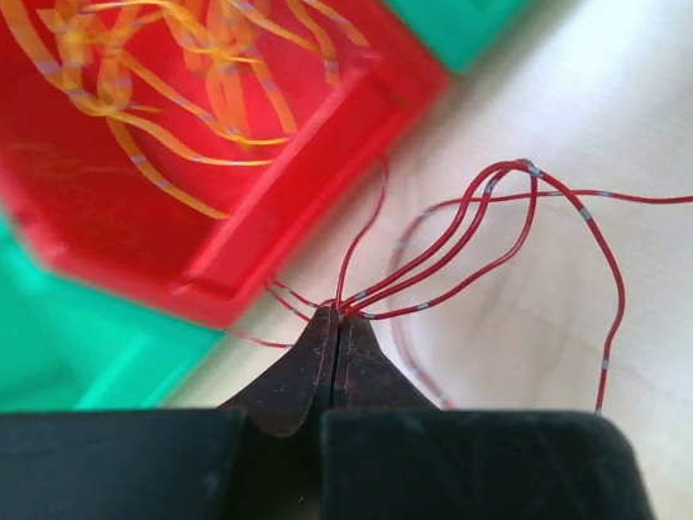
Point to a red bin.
(272, 224)
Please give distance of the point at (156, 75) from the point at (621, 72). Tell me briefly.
Best guess: 0.184 m.
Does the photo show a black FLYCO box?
no
